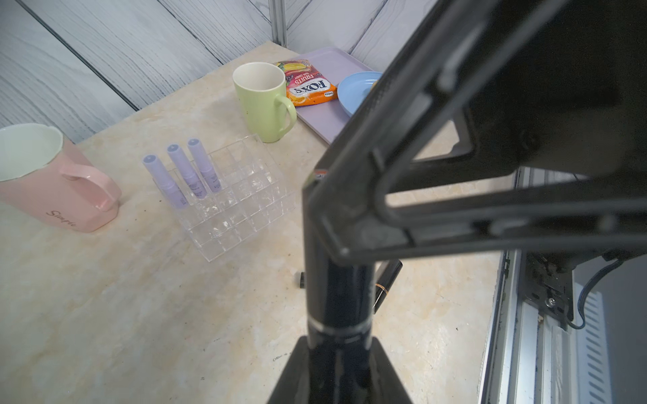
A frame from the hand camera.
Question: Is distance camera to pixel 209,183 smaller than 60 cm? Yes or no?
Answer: yes

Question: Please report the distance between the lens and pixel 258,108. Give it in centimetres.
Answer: 36.4 cm, roughly.

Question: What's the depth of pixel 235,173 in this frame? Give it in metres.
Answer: 0.379 m, roughly.

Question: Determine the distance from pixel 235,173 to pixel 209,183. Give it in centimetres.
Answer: Estimated: 5.2 cm.

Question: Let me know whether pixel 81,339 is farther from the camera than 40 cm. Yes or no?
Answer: no

